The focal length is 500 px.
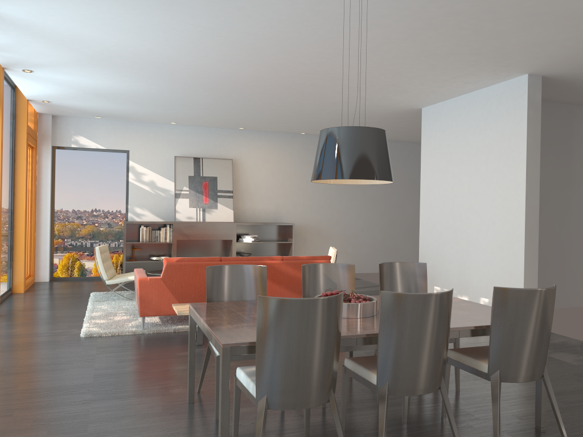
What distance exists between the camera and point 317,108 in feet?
27.9

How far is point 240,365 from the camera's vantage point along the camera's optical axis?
456cm

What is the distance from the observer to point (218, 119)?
970 centimetres

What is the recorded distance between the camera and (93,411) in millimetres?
3454

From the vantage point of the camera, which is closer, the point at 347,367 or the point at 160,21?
the point at 347,367

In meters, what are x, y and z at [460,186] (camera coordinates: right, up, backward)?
(2.46, 0.40, -7.36)

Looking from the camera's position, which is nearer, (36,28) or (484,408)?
(484,408)

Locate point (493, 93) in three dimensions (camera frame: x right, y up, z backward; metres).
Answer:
(2.70, 1.62, -6.75)

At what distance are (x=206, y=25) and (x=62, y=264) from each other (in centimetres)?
675

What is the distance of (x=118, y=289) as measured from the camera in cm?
875

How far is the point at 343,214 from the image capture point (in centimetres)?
1169

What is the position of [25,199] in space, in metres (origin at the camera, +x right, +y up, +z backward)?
(-4.34, 0.24, -8.25)

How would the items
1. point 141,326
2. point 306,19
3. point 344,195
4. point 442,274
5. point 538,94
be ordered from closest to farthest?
point 306,19 < point 141,326 < point 538,94 < point 442,274 < point 344,195

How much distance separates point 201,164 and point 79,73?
159 inches

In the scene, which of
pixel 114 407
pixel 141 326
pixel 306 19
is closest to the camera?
pixel 114 407

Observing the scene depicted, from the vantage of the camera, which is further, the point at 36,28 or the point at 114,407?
the point at 36,28

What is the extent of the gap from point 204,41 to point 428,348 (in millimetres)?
3902

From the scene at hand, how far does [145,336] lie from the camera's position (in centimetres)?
555

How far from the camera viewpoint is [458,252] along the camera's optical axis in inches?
291

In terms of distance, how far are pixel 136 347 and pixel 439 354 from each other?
131 inches

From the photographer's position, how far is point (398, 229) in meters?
12.2

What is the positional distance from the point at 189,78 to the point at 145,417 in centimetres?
463

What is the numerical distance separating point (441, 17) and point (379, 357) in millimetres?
3170
